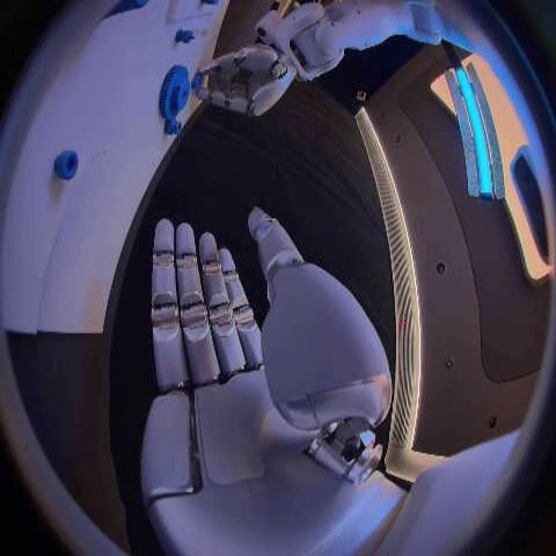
camera depth of the point at 366,266	0.98 m.
distance from camera to the point at 307,139	1.00 m.
depth to the point at 334,268	0.83 m.
